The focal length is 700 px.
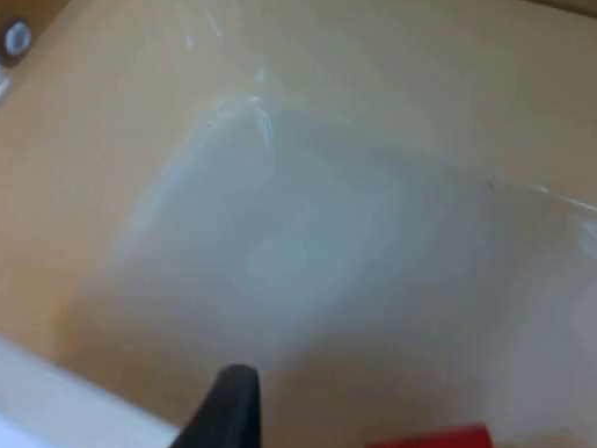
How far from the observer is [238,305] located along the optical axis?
381mm

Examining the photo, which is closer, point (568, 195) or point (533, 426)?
point (533, 426)

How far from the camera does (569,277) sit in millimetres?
379

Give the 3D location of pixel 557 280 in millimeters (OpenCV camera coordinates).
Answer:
(137, 30, 378)

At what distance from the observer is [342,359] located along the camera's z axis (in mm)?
362

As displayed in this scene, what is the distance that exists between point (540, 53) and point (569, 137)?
0.187ft

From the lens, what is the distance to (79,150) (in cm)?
34.7

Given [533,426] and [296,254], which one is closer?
[533,426]

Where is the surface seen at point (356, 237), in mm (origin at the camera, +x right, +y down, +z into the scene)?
(33, 8, 398)

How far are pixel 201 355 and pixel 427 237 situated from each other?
140mm

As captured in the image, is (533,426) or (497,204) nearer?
(533,426)

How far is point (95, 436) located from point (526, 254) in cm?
25.7

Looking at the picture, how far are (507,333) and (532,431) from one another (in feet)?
0.16

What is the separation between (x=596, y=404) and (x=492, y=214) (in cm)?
11.3

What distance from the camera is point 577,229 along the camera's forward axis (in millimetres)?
391

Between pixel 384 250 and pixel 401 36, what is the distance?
0.12 meters

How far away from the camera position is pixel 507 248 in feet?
1.28

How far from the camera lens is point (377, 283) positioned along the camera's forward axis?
1.257 feet

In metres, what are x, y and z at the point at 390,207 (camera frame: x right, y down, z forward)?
(0.053, -0.010, 0.406)

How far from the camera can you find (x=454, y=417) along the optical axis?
344 mm

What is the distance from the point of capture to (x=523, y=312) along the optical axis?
37.1 cm
